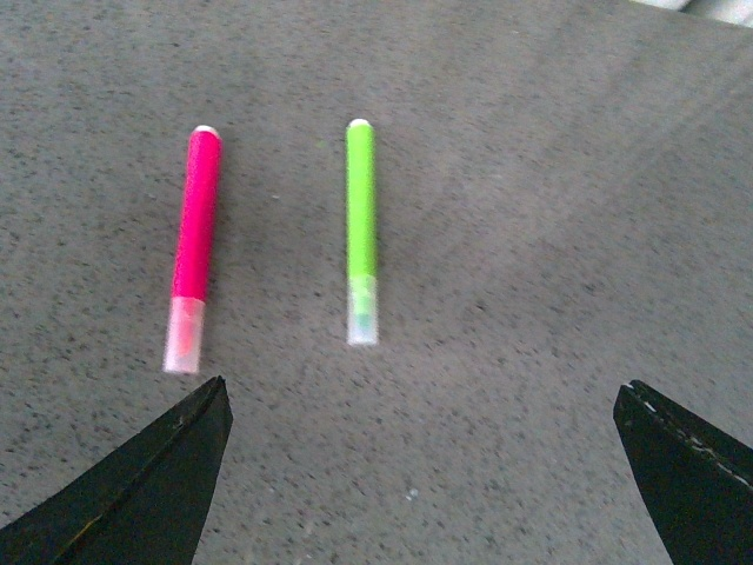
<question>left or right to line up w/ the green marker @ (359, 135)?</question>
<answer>Hmm, left.</answer>
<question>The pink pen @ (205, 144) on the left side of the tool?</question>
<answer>yes</answer>
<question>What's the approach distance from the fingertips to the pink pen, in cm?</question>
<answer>That'd be 17.6 cm.</answer>
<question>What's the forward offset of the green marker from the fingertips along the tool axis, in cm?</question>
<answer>About 20.1 cm, forward only.</answer>
